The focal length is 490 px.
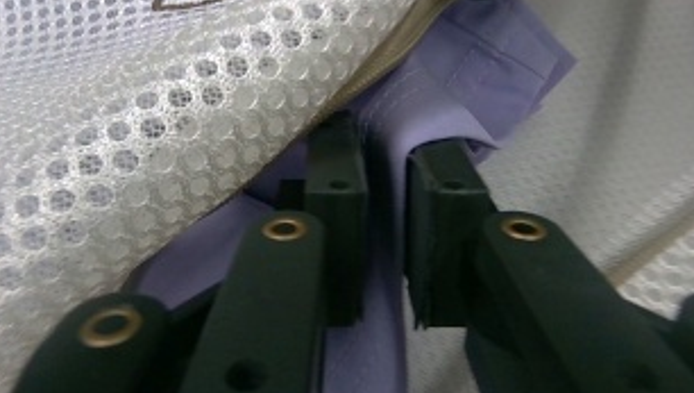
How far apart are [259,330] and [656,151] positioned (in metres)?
0.149

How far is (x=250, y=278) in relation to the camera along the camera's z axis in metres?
0.065

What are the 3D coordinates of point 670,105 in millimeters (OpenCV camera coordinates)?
(107, -30, 161)

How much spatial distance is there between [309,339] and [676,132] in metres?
0.154

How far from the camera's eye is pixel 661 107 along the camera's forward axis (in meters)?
0.161

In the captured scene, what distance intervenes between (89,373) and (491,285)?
51 mm

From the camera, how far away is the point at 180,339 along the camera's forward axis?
0.210 feet

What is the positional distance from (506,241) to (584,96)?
0.388 feet

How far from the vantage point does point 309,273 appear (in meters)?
0.065

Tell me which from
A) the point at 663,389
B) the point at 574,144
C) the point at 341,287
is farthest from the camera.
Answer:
the point at 574,144

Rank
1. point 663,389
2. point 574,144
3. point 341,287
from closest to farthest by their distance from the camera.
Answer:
point 663,389 < point 341,287 < point 574,144

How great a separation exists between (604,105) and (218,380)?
158 mm

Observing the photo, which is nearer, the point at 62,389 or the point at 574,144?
the point at 62,389

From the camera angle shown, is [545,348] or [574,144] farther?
[574,144]

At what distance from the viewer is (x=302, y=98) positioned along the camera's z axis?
4.27 inches

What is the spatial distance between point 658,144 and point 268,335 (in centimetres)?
15.1

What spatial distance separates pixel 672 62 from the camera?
0.168 metres

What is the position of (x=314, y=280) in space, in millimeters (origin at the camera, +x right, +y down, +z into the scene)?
(-4, 11, 64)

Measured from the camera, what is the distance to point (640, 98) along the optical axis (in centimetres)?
16.4

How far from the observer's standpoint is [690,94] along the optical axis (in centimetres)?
16.2

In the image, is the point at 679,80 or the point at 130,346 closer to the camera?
the point at 130,346

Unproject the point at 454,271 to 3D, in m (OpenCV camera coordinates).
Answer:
(0.018, 0.012, 0.082)

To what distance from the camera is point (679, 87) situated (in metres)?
0.164
